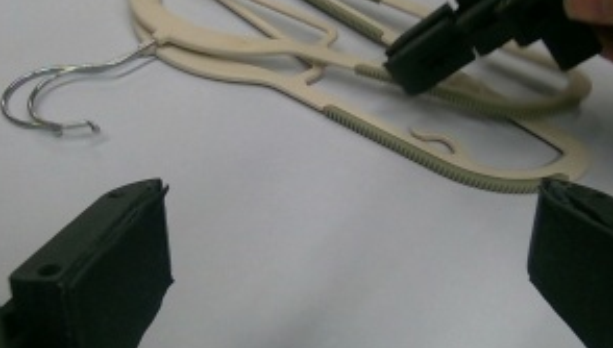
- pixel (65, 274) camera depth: 6 cm.
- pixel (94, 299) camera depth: 7 cm.
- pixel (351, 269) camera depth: 17 cm.
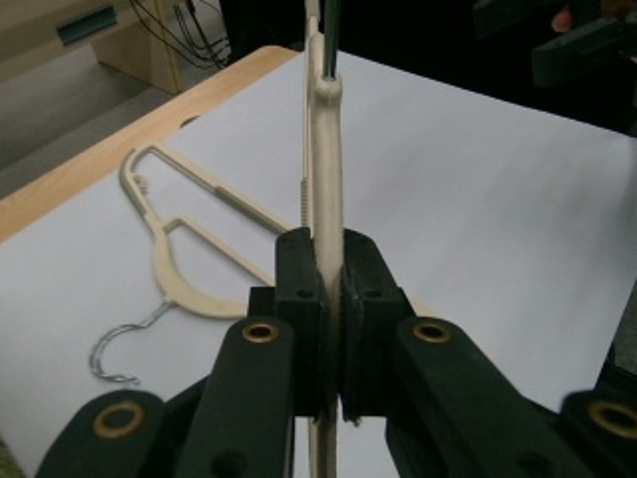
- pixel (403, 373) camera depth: 7 cm.
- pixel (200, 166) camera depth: 48 cm.
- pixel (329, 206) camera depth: 9 cm.
